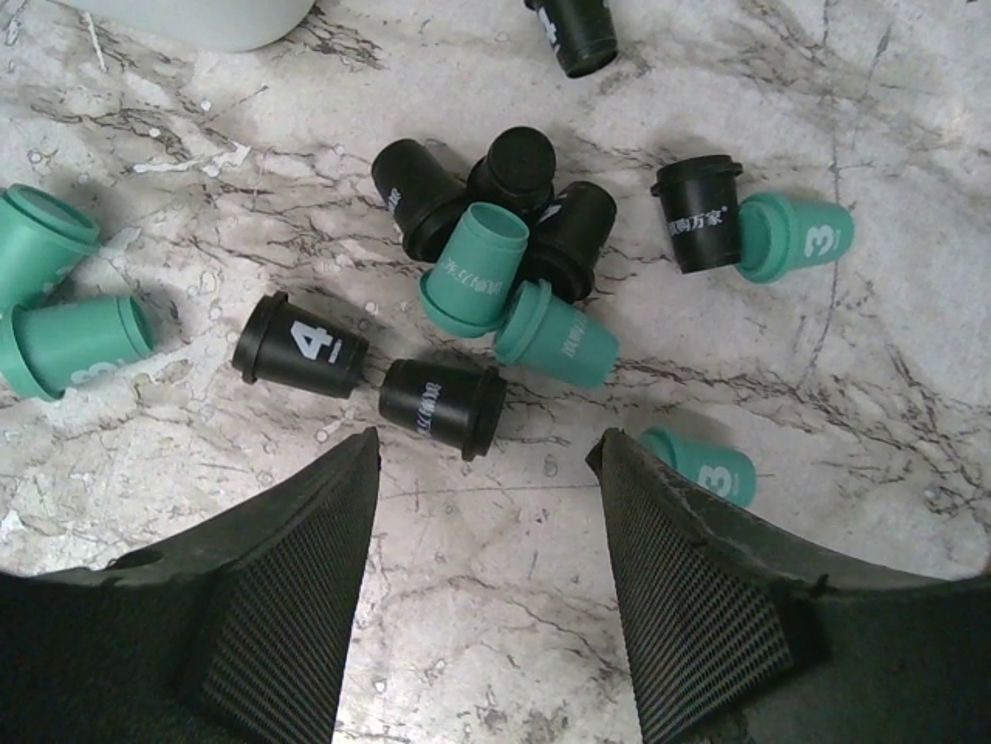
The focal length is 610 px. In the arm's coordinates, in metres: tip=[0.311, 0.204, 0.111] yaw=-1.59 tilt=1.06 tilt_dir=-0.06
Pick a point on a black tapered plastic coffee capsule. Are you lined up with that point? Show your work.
Black tapered plastic coffee capsule: pixel (449, 403)
Where the gripper would land if lowered straight down: (469, 461)
Offset right in the image: about -0.007 m
Offset up in the image: about 0.020 m
Image right, in the arm's axes = (cos(yaw), sin(yaw)) = (cos(-1.59), sin(-1.59)) = (-0.019, -1.000)
Image up, in the arm's axes = (-sin(yaw), cos(yaw)) = (1.000, -0.019)
Move = offset right * image right + offset up * image up = -0.007 * (-0.019, -1.000) + 0.020 * (1.000, -0.019) = (0.020, 0.007) m
New position = tip + move = (0.311, 0.204) + (0.020, 0.007) = (0.331, 0.211) m
Length of the move = sqrt(0.020^2 + 0.007^2) = 0.021 m
Lined up (within 0.02 m)? 0.021 >= 0.02, so no
